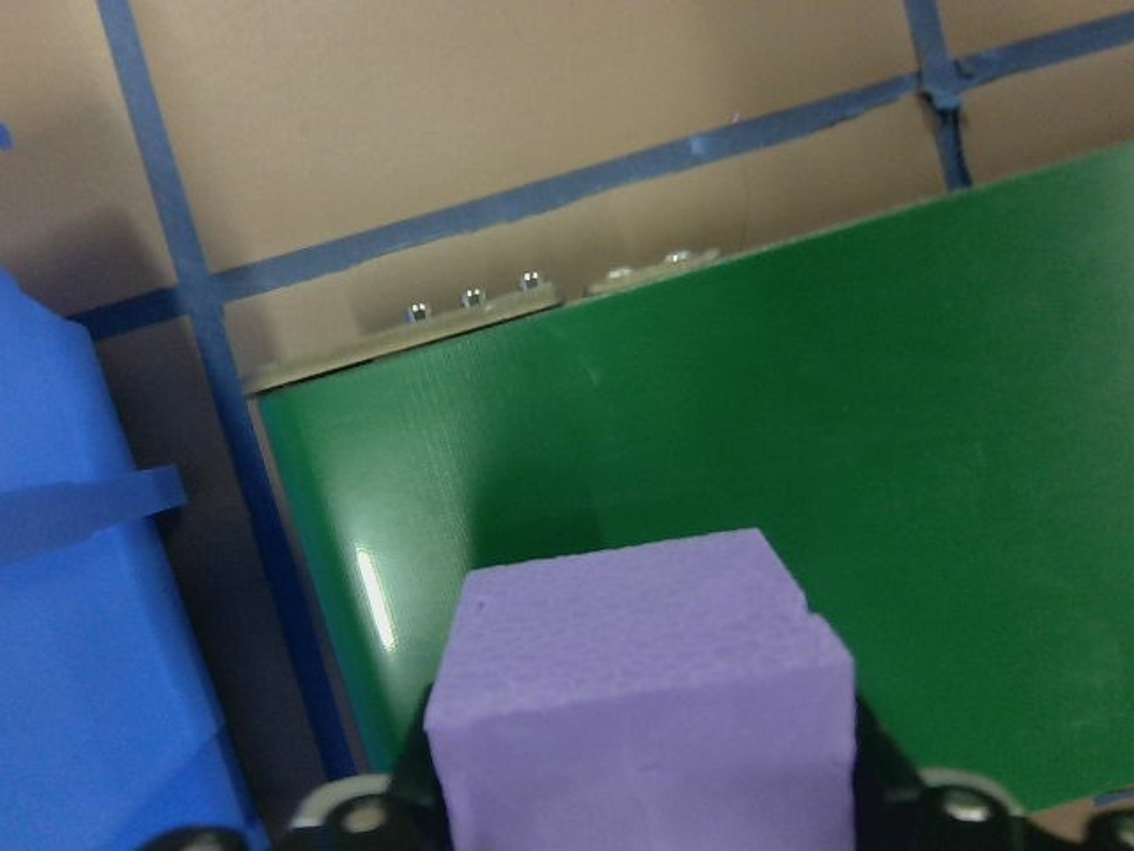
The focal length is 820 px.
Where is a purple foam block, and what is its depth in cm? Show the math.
Location: (640, 699)
Edge pixels: (434, 690), (853, 690)
Span in the image = 853 - 434 = 419 px
Real span ~ 6.6 cm
Depth = focal length * real span / span in the image = 820 * 6.6 / 419 = 12.9 cm
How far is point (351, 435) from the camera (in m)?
0.20
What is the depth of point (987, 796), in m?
0.11
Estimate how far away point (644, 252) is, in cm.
26.2
